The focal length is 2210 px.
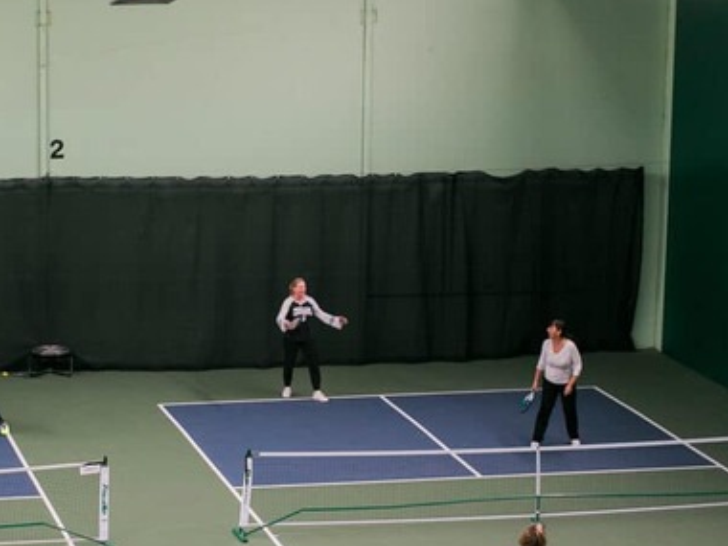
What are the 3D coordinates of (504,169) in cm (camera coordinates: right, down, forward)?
(174, -128, 2773)

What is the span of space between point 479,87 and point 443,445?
5724 mm

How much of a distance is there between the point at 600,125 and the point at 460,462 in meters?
6.59

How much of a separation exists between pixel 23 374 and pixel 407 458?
5630 mm

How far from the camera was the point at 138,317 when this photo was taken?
2667 cm

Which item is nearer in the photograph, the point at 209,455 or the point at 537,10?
the point at 209,455

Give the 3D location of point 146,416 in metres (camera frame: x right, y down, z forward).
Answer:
(-2.41, 1.59, 24.41)

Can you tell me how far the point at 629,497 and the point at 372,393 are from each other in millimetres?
4874

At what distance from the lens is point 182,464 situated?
73.5 feet

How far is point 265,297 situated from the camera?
27.0m

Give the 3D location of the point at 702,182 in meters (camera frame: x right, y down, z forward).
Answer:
(4.06, -1.08, 27.03)

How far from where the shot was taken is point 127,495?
21.2 m

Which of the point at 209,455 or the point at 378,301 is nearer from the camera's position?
the point at 209,455

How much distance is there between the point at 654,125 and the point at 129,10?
6.79 m

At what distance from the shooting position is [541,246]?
91.1 ft

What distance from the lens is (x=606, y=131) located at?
91.4 feet

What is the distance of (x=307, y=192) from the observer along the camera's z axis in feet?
88.2

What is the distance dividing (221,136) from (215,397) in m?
3.28

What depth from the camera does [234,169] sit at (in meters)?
26.8

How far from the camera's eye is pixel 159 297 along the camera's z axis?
1051 inches
